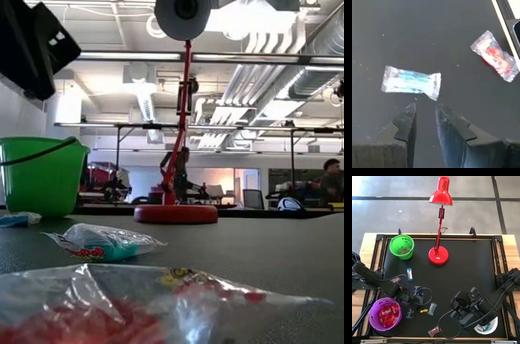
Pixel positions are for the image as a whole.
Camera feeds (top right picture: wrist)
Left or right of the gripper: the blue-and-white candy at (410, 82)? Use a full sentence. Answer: In this image, the blue-and-white candy at (410, 82) sits on the gripper's left.
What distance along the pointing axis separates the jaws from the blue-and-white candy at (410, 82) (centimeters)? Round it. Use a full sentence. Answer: The along-axis distance from the fingertips to the blue-and-white candy at (410, 82) works out to 11 cm.
